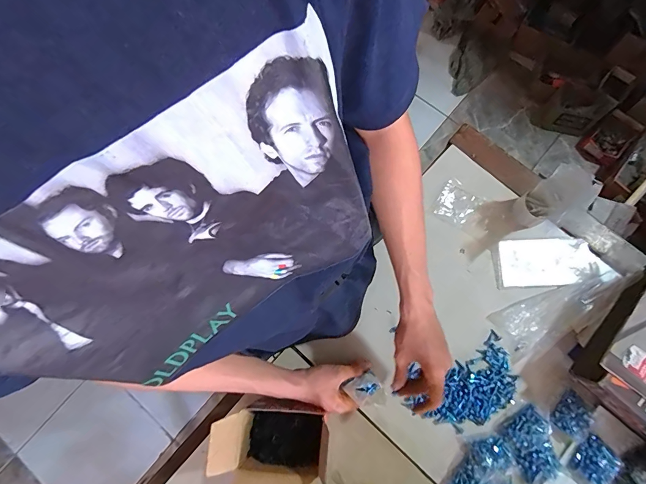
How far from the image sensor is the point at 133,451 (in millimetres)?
1382

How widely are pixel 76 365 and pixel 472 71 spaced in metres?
1.735

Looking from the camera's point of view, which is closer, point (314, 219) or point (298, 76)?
point (298, 76)

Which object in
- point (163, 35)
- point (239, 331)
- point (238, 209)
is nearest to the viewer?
point (163, 35)

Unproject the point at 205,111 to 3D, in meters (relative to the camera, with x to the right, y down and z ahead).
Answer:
(-0.054, -0.061, 0.180)

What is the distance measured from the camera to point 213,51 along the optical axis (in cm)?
16.6

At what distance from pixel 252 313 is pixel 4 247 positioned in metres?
0.185

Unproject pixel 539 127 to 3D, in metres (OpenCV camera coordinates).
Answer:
(0.906, -0.479, 1.450)

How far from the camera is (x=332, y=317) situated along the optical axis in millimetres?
473

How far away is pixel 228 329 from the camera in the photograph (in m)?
0.330

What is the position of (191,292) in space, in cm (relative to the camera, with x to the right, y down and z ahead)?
(-9.4, 3.7, 27.9)

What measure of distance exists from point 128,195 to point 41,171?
39mm

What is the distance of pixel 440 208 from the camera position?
657mm

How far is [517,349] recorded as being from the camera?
1.931ft

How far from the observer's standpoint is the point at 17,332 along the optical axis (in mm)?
211

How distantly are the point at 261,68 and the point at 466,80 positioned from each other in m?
1.636

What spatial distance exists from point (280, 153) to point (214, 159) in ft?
0.137

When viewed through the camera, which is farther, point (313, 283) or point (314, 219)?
point (313, 283)

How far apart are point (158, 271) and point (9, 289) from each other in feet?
0.230

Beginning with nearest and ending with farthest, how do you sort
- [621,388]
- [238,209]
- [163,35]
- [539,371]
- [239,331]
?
[163,35] → [238,209] → [239,331] → [621,388] → [539,371]

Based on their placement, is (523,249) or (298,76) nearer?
(298,76)

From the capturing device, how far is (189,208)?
22.2cm

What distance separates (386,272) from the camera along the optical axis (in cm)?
64.3
